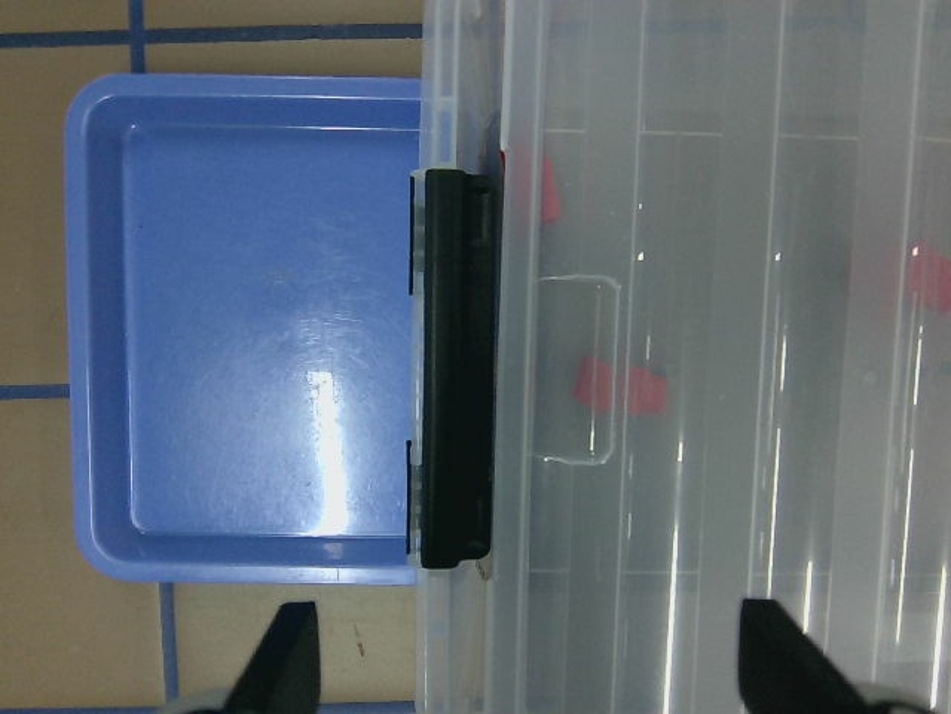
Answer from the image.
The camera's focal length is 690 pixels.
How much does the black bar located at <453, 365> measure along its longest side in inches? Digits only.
7.0
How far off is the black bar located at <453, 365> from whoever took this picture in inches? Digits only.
12.2
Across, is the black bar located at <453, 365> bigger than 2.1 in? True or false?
False.
